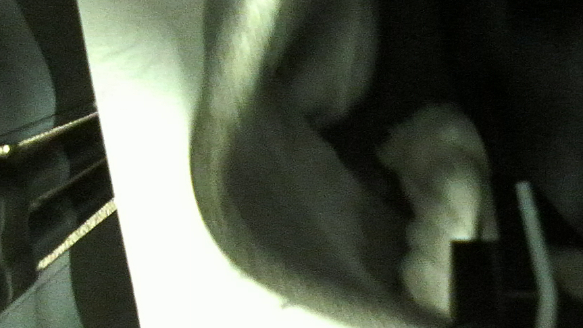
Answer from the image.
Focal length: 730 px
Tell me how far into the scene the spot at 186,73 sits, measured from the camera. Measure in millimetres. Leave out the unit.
245
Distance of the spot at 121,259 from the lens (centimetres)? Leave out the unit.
27.9
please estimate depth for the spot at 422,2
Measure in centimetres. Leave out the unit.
22.1
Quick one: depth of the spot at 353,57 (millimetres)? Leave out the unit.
219
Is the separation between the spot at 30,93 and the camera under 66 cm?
Yes
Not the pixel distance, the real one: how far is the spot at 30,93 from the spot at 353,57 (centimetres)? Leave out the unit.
12.0
